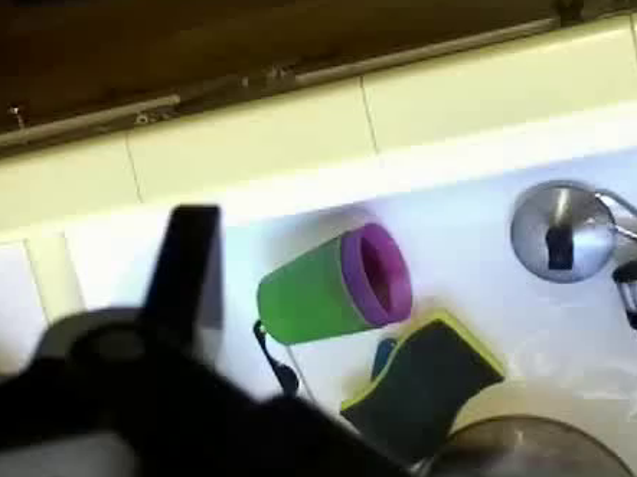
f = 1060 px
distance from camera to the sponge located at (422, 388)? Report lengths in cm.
Depth: 81.0 centimetres.
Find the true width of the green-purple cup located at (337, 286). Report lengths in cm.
roughly 6.7 centimetres
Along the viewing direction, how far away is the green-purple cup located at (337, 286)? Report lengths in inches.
About 29.6 inches from the camera.
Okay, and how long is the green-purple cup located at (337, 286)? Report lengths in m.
0.119 metres, roughly.
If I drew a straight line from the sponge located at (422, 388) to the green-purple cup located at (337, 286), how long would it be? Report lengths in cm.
It's about 12.4 centimetres.
